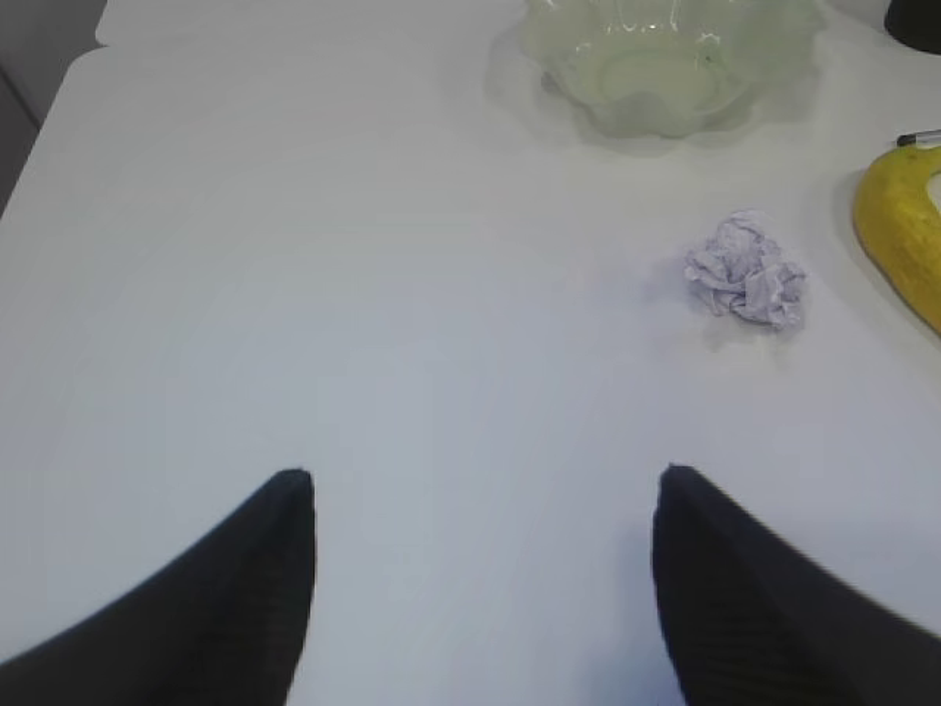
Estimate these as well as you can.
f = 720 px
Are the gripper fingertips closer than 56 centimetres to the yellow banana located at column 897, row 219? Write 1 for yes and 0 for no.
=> 1
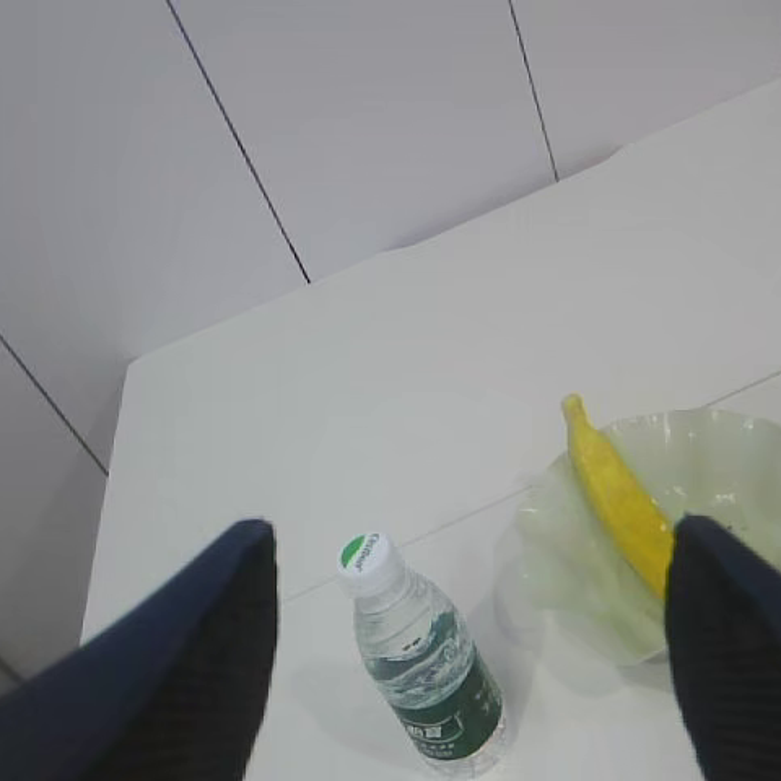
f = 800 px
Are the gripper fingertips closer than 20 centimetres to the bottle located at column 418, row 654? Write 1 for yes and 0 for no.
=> 0
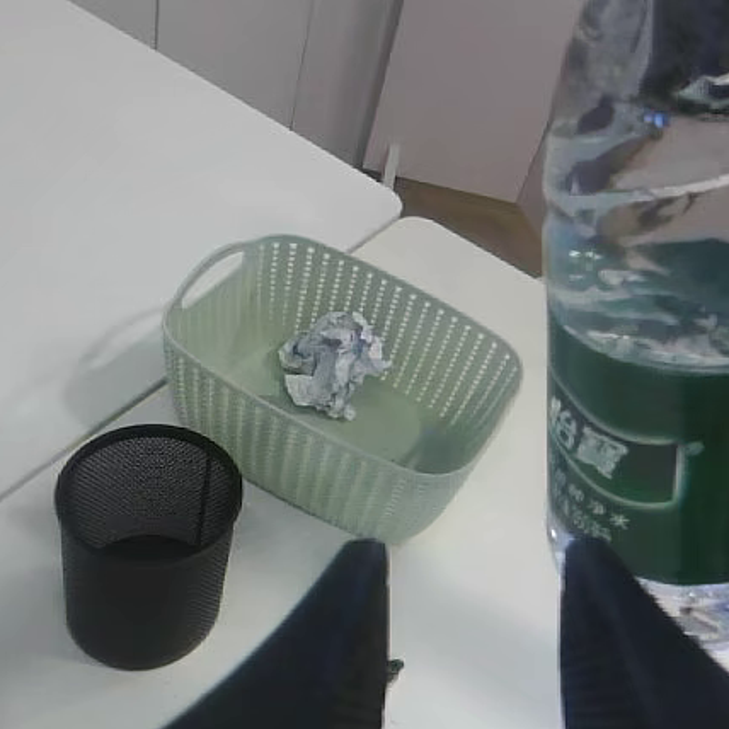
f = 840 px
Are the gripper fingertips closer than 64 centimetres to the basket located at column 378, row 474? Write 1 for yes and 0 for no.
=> 1
